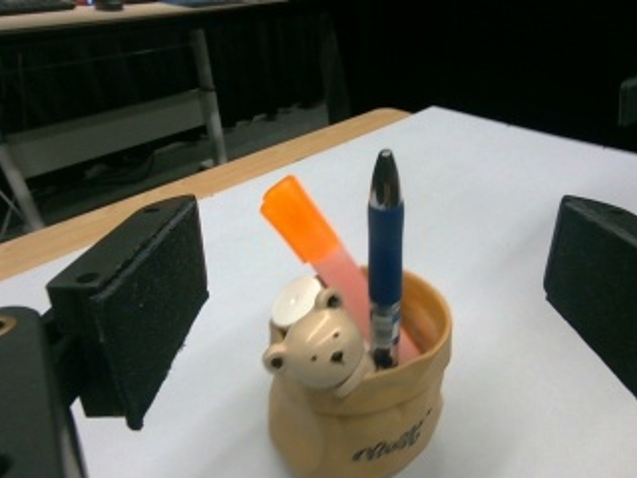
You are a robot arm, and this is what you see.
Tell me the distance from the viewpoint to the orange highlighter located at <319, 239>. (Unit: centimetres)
18.2 centimetres
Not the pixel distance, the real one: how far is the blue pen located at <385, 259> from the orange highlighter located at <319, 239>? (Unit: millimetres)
50 millimetres
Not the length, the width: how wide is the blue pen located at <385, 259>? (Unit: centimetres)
1.0 centimetres
